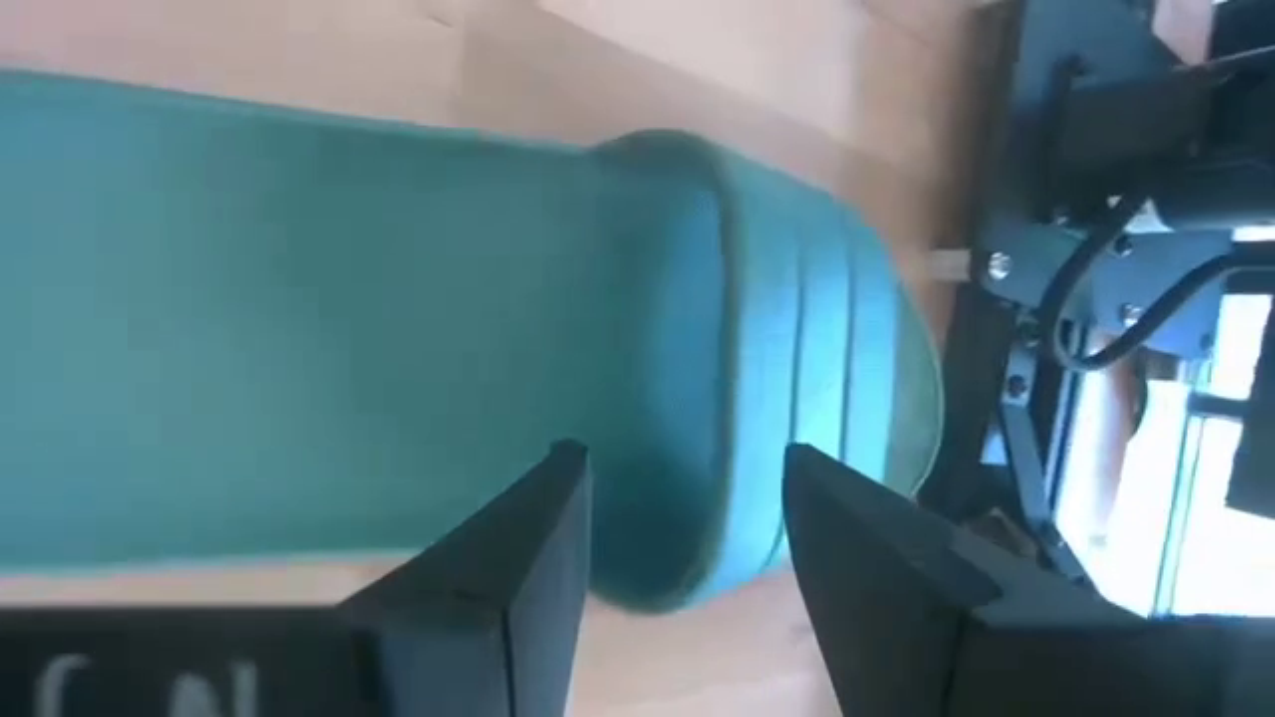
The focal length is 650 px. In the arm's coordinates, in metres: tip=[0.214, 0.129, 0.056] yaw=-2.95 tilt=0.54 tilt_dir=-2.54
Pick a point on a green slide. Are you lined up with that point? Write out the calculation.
Green slide: at (399, 317)
Where the gripper would land: (556, 394)
Error right in the picture ≈ -0.037 m
Error up in the picture ≈ 0.021 m
Picture right, in the arm's axes = (cos(yaw), sin(yaw)) = (cos(-2.95), sin(-2.95)) = (-0.982, -0.190)
Picture up, in the arm's axes = (-sin(yaw), cos(yaw)) = (0.190, -0.982)
Move = error right × picture right + error up × picture up = -0.037 × (-0.982, -0.190) + 0.021 × (0.190, -0.982) = (0.040, -0.014) m
Goal = tip + move = (0.214, 0.129) + (0.040, -0.014) = (0.254, 0.115) m
Distance to move = √(0.040² + (-0.014)²) = 0.042 m
Lined up (within 0.02 m)? 0.042 ≥ 0.02, so no
